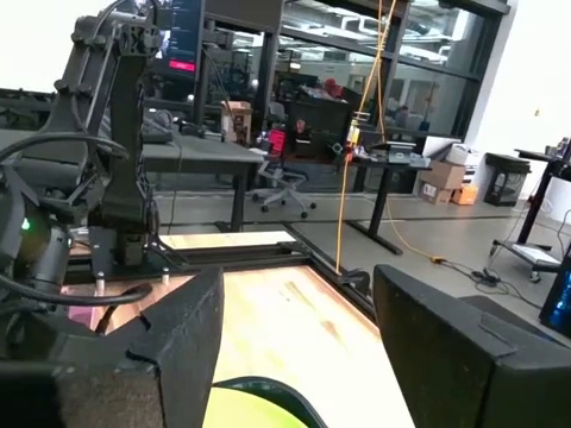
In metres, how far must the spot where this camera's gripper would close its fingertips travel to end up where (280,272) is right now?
0.694

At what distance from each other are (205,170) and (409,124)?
4865mm

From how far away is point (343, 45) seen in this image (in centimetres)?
452.6

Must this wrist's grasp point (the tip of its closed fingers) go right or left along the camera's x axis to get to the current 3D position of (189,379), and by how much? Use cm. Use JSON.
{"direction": "left", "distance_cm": 2.3}

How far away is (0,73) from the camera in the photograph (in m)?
2.621

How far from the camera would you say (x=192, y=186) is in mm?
3749

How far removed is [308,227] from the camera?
3.732 metres

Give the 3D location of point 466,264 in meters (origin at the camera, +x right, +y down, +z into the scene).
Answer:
(1.635, 0.457, 3.553)

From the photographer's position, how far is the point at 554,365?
58mm

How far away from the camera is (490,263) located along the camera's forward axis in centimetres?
369.8

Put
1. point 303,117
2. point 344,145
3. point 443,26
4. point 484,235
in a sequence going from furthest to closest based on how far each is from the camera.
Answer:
point 443,26
point 484,235
point 344,145
point 303,117

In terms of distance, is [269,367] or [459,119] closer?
[269,367]

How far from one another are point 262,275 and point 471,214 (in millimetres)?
5175

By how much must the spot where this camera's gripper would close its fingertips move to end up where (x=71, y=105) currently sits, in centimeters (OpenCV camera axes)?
(-22.2, -12.9, 26.9)

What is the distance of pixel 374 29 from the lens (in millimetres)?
4704

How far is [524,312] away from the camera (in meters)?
2.877

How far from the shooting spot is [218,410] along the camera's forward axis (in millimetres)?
396

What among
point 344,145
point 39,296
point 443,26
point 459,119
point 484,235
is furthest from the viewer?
point 459,119

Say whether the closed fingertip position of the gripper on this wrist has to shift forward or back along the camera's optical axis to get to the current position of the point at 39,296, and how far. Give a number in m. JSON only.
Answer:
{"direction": "forward", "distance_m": 0.163}

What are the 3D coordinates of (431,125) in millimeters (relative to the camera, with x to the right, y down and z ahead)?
(2080, -1269, 5610)

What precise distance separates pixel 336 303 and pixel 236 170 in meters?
0.597

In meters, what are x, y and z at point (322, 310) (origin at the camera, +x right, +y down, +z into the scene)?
(0.065, 0.171, 0.685)

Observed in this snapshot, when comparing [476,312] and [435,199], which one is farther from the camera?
[435,199]

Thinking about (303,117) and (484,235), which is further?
(484,235)

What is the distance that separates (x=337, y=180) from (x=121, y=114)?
4.390m

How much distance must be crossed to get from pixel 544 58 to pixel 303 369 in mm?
6047

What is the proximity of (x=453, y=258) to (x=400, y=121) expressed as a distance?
7.833 feet
